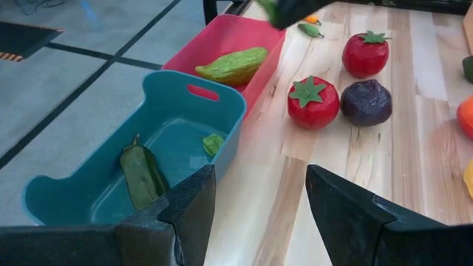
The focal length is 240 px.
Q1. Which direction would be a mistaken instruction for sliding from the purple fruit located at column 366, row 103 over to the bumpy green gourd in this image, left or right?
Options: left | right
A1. right

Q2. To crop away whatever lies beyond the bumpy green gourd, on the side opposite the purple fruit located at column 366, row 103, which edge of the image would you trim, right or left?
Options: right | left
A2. left

